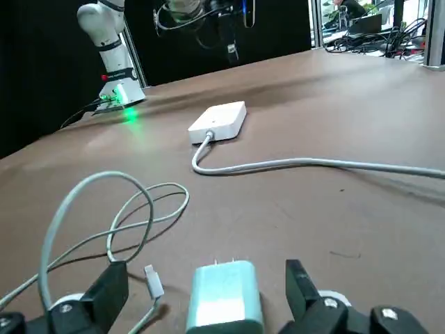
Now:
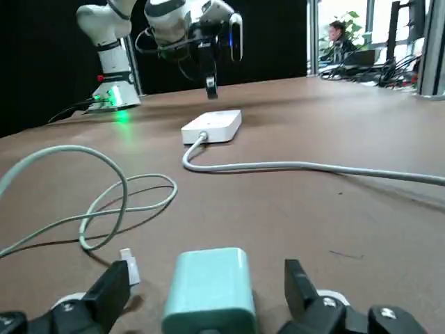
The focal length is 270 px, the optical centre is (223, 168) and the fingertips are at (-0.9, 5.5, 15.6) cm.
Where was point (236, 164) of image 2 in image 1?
[243, 165]
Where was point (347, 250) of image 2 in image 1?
[347, 250]
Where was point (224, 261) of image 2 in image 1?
[234, 275]
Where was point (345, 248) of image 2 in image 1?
[345, 248]
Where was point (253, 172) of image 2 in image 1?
[259, 172]
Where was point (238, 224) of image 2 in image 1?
[246, 230]
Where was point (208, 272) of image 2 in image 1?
[221, 287]
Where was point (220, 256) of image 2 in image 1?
[230, 270]
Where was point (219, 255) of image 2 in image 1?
[229, 268]
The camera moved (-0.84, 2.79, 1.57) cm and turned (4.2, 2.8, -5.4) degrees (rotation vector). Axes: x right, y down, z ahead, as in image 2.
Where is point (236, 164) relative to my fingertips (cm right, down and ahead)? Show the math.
Match in image 1: (243, 165)
Lens distortion: small
Without the rotation = (243, 165) rotated by (-4.2, -2.8, 5.4) degrees = (229, 186)
Disparity in y = 186 - 164 = 22 px
Pixels from centre = 186 - 168 = 18 px
Depth = (focal length * move down - pixels from centre * move ahead) / disparity = (270 * 2.79 - 18 * 1.57) / 22 = (753.3 - 28.26) / 22 = 725.04 / 22 = 33.0 cm
Right of the camera = (x - centre x) * depth / focal length = (236 - 223) * 33.0 / 270 = 1.6 cm
Down from the camera = (y - centre y) * depth / focal length = (164 - 168) * 33.0 / 270 = -0.5 cm
Offset = (right, down, depth) - fingertips = (1.6, -0.5, 33.0) - (-0.9, 5.5, 15.6) = (2.5, -6.0, 17.4) cm
Is that point where the fingertips would close? no
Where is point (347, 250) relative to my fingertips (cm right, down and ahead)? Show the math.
Match in image 1: (347, 250)
Lens distortion: small
Without the rotation = (347, 250) rotated by (-4.2, -2.8, 5.4) degrees = (325, 281)
Disparity in y = 281 - 250 = 31 px
Pixels from centre = 281 - 168 = 113 px
Depth = (focal length * move down - pixels from centre * move ahead) / disparity = (270 * 2.79 - 113 * 1.57) / 31 = (753.3 - 177.41) / 31 = 575.89 / 31 = 18.6 cm
Right of the camera = (x - centre x) * depth / focal length = (347 - 223) * 18.6 / 270 = 8.5 cm
Down from the camera = (y - centre y) * depth / focal length = (250 - 168) * 18.6 / 270 = 5.6 cm
Offset = (right, down, depth) - fingertips = (8.5, 5.6, 18.6) - (-0.9, 5.5, 15.6) = (9.4, 0.1, 3.0) cm
Is that point where the fingertips would close? no
